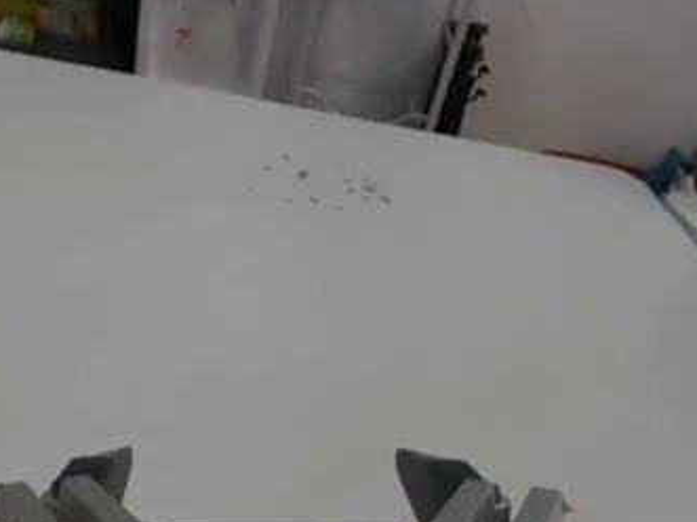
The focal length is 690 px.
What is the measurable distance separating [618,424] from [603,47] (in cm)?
178.3

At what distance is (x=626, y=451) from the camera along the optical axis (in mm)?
382

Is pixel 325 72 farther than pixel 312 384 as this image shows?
Yes

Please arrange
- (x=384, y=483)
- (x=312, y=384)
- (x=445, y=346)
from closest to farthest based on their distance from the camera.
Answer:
(x=384, y=483) < (x=312, y=384) < (x=445, y=346)

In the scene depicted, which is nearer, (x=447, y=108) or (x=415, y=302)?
(x=415, y=302)

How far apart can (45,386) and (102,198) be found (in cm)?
18.7

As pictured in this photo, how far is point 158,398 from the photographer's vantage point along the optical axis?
0.321 m

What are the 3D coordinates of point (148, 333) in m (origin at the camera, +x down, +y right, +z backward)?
(0.039, -0.108, -0.358)

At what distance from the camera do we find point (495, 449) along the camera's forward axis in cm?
35.6

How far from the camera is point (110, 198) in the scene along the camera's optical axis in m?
0.463

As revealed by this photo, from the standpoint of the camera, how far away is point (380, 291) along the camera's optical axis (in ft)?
1.478

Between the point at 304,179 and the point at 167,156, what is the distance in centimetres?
11.0

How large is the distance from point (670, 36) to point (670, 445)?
72.50 inches

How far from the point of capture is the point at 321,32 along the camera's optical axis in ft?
5.950

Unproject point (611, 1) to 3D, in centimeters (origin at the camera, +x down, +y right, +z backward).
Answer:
(-65.6, 65.2, -191.5)

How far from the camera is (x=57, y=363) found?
0.322m

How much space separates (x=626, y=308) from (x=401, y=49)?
1523 millimetres

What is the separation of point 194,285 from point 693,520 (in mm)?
282

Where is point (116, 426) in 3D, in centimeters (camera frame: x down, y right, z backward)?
(7.5, -10.6, -30.0)

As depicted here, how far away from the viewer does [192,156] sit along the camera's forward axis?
0.546 metres

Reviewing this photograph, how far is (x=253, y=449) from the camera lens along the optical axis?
311 mm

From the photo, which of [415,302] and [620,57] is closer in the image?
[415,302]

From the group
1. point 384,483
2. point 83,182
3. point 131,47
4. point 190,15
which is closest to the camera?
point 384,483
